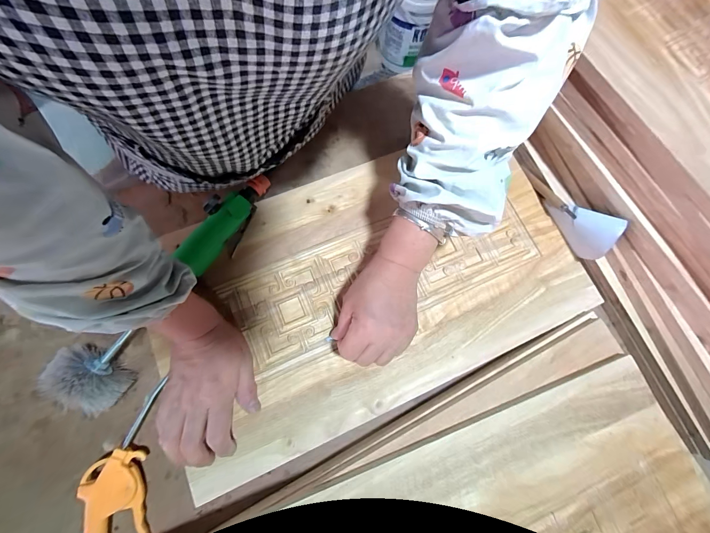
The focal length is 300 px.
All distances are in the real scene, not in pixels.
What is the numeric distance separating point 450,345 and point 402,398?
0.092 m

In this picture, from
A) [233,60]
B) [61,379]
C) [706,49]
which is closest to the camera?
[233,60]

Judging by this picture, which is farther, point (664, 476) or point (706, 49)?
point (706, 49)

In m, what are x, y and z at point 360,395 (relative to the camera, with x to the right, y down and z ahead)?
(0.006, 0.160, 0.371)

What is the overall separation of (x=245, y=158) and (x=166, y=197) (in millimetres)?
226

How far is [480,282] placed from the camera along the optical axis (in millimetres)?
418

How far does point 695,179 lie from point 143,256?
0.551m

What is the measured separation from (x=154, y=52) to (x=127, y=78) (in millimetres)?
21

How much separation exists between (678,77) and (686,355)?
333mm

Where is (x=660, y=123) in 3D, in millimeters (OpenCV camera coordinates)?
(338, -158, 331)

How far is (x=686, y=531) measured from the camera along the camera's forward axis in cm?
30.8

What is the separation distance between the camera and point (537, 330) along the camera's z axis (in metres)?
0.397

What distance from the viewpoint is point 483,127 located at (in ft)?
0.863

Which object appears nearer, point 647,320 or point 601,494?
point 601,494

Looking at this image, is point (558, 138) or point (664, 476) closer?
point (664, 476)

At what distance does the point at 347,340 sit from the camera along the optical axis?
320 mm

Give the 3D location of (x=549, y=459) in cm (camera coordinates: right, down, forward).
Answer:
(20.9, 20.8, 32.2)

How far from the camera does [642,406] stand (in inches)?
13.19

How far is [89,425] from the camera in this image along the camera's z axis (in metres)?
0.359

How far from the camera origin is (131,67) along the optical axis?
0.476 feet

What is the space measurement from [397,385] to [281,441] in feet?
0.504

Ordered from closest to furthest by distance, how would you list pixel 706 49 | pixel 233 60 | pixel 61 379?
pixel 233 60 < pixel 61 379 < pixel 706 49

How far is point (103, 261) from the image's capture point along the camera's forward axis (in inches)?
8.73
